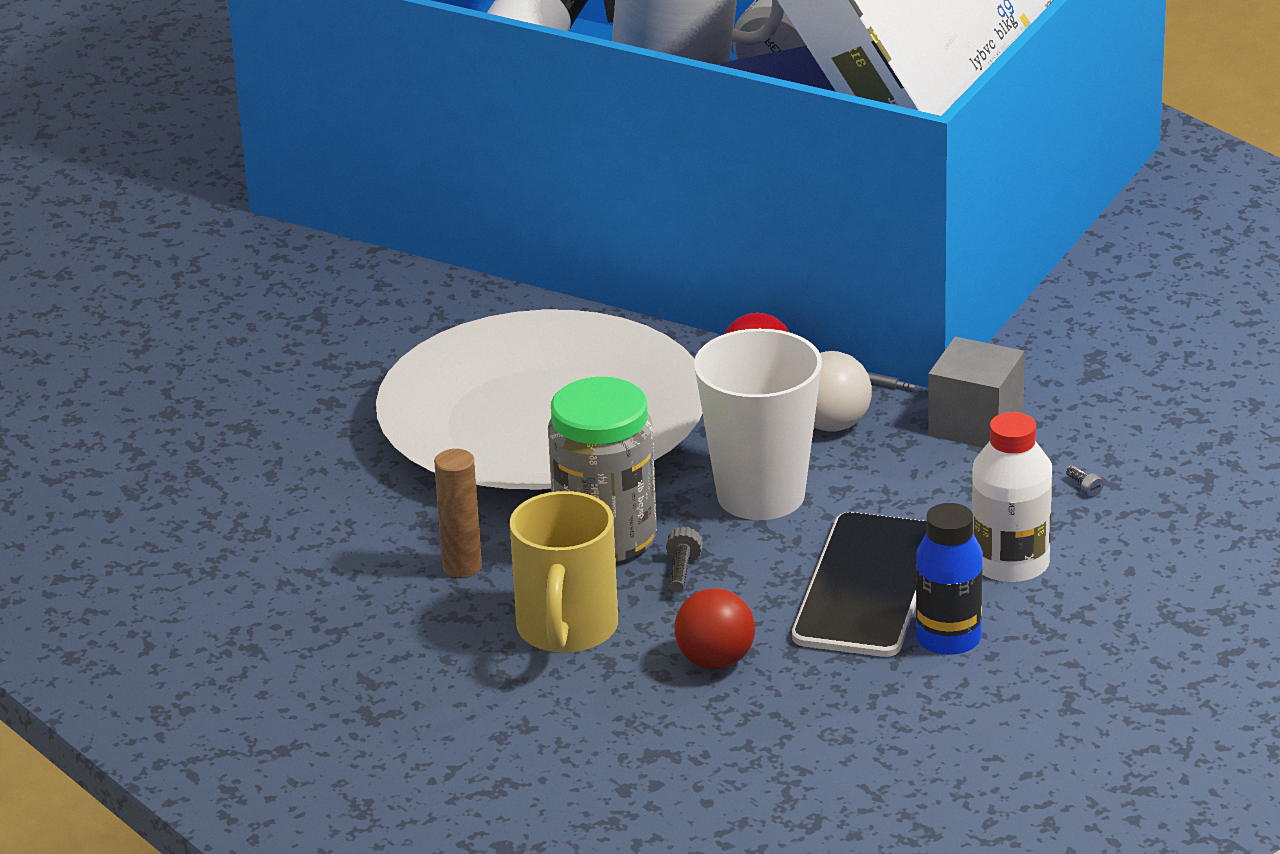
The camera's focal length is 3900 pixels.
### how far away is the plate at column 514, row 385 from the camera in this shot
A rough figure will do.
Somewhere near 283 centimetres.

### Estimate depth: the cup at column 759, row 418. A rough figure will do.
I'd say 262 centimetres.

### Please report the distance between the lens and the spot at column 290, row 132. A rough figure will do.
Depth: 299 centimetres.

